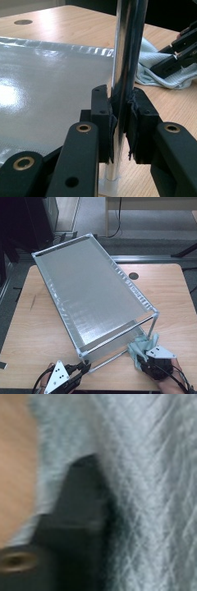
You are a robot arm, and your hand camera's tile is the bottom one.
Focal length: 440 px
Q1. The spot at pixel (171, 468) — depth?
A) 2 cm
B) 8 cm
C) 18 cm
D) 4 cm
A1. B

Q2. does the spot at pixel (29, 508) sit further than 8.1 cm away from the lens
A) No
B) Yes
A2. B

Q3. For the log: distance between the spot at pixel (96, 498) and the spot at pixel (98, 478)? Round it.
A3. 1 cm

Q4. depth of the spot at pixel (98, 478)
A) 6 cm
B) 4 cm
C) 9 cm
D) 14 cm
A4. C

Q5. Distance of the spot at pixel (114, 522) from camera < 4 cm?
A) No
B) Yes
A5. A

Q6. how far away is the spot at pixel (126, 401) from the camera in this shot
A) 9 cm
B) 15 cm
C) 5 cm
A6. A

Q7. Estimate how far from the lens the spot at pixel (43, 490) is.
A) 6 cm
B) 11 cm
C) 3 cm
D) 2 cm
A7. B

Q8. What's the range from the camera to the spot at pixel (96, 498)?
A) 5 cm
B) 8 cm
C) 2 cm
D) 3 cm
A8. B

